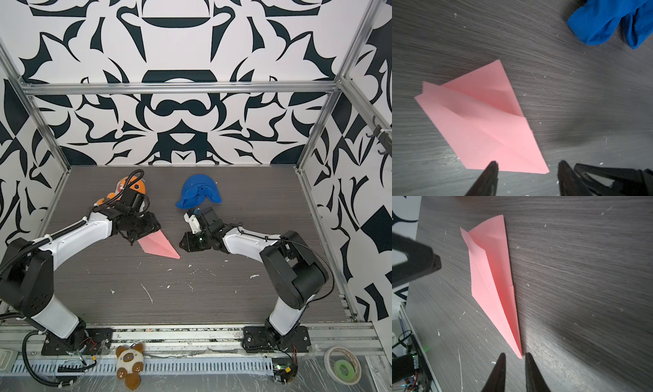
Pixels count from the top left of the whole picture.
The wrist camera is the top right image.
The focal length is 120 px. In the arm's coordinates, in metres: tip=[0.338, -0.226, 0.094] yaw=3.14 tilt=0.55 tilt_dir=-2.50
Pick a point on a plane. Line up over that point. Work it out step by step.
Plane: at (482, 124)
Spot straight below the gripper: (499, 131)
Offset right in the image ~ -0.023 m
Offset up in the image ~ 0.014 m
Image right, in the arm's axes = (cos(yaw), sin(yaw)) = (cos(3.14), sin(3.14)) = (-1.000, 0.002)
Image up, in the arm's axes = (-sin(yaw), cos(yaw)) = (-0.002, -1.000)
Move = offset right * image right + offset up * image up = -0.023 * (-1.000, 0.002) + 0.014 * (-0.002, -1.000) = (0.023, -0.014) m
Goal = tip + move = (0.338, -0.226) + (0.023, -0.014) = (0.361, -0.240) m
Distance to move = sqrt(0.023**2 + (-0.014)**2) = 0.027 m
Lined up before the move (within 0.02 m)? 0.027 >= 0.02, so no
